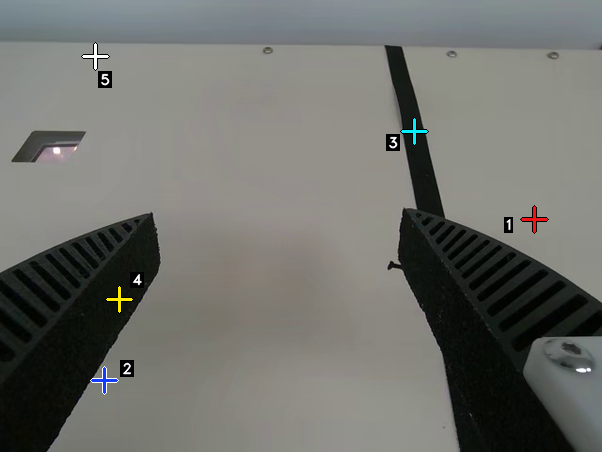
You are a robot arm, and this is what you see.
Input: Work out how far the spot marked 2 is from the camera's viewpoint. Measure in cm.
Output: 25.7 centimetres
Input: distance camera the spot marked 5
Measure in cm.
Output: 51.5 centimetres
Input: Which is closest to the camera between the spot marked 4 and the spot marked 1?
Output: the spot marked 4
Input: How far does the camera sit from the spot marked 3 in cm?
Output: 41.0 centimetres
